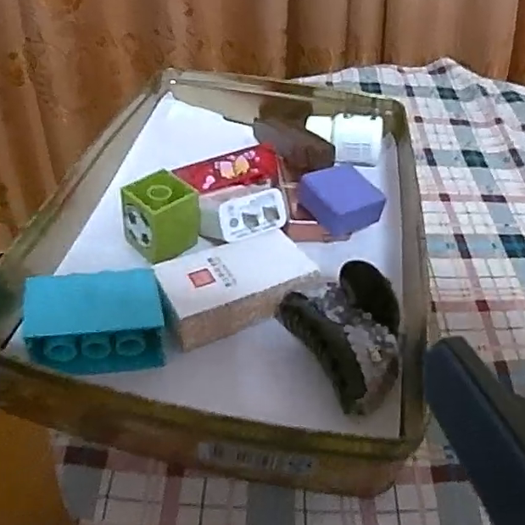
Is the sign of range_to(the white jar) minus range_to(the teal building block at (92, 309)) positive or negative?
a: positive b: negative
a
If you covered the left half of this photo with your hand, would most of the purple box at (342, 198) still be visible?
a: no b: yes
b
In normalised coordinates running from -1 at the right edge to +1 at the left edge, is the purple box at (342, 198)'s horizontal coordinate negative or positive?
a: positive b: negative
b
